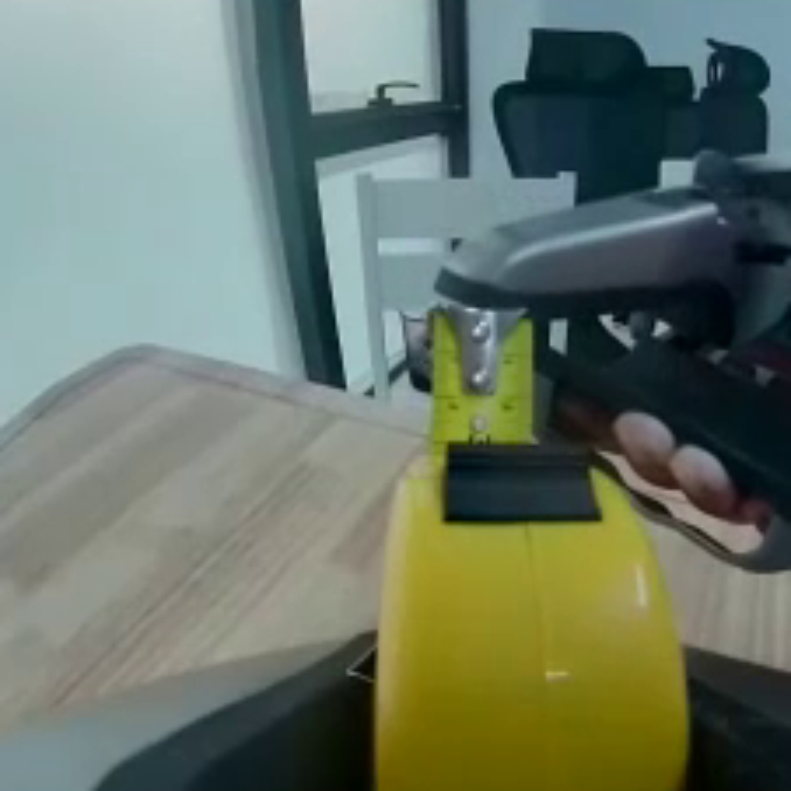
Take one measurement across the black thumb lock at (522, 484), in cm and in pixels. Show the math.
Actual size ≈ 2.5 cm
Edge pixels: (442, 484), (589, 484)
Size in pixels = 589 - 442 = 147 px
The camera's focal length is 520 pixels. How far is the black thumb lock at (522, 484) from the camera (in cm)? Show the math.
Depth = focal length * actual size / size in pixels = 520 * 2.5 / 147 = 8.8 cm
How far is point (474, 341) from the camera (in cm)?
11.7
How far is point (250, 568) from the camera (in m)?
0.29
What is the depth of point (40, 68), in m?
0.59
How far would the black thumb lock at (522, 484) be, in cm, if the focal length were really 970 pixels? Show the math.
Depth = focal length * actual size / size in pixels = 970 * 2.5 / 147 = 16.5 cm
